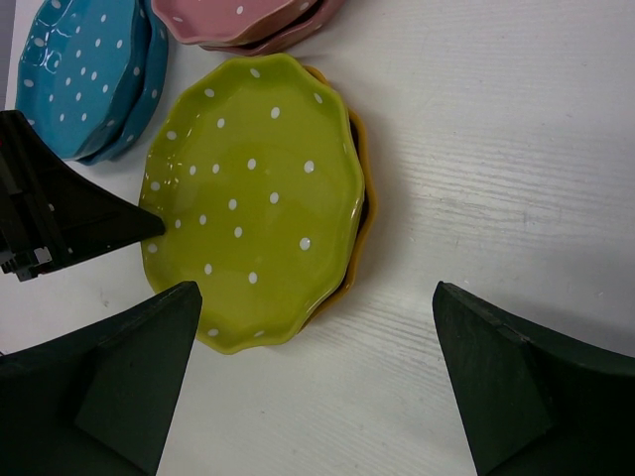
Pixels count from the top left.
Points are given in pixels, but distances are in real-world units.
The vector from the spot at [151, 173] to the spot at [130, 338] has a length of 23.7 centimeters.
The picture puts the spot at [556, 129] at a depth of 19.8 centimeters.
Straight-line distance, the spot at [556, 129] to the spot at [342, 53]: 14.0 centimeters.
The distance between the lens and the spot at [130, 338] is 9.7 centimeters.
